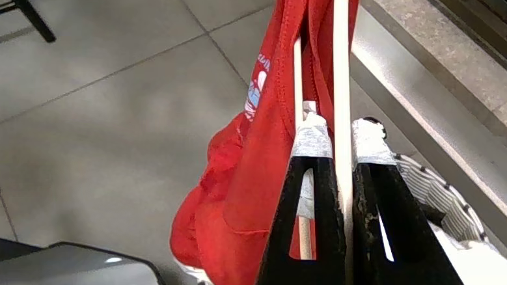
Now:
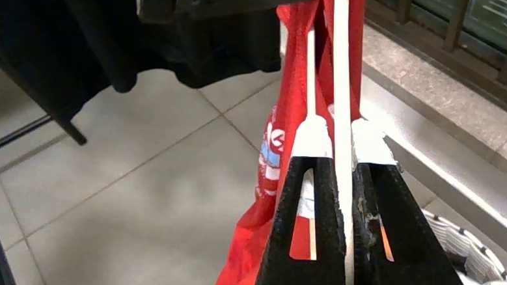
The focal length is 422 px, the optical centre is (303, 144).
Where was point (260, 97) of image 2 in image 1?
[250, 22]
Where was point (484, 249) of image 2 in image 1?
[467, 207]
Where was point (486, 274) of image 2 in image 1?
[463, 233]
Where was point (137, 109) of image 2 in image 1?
[115, 13]
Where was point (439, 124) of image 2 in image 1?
[437, 76]
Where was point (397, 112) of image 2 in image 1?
[395, 58]
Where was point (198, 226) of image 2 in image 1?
[167, 146]
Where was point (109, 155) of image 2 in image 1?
[78, 58]
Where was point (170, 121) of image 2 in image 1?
[150, 32]
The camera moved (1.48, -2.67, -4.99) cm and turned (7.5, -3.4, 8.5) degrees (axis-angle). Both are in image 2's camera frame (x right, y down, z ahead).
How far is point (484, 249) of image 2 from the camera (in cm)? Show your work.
Match in image 1: (467, 207)
Lens distortion: small
Without the rotation = (467, 207) rotated by (-7.5, 3.4, -8.5) degrees = (513, 239)
Disparity in x = 513 − 484 = 29 px
Pixels from centre = 513 − 303 = 210 px
Depth = (focal length × move right − pixels from centre × move ahead) / disparity = (422 × 1.48 − 210 × (-4.99)) / 29 = (624.56 − (-1047.9)) / 29 = 1672.46 / 29 = 57.7 cm
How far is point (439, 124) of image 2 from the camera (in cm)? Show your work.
Match in image 1: (437, 76)
Lens distortion: small
Without the rotation = (437, 76) rotated by (-7.5, 3.4, -8.5) degrees = (455, 110)
Disparity in x = 455 − 439 = 16 px
Pixels from centre = 455 − 303 = 152 px
Depth = (focal length × move right − pixels from centre × move ahead) / disparity = (422 × 1.48 − 152 × (-4.99)) / 16 = (624.56 − (-758.48)) / 16 = 1383.04 / 16 = 86.4 cm
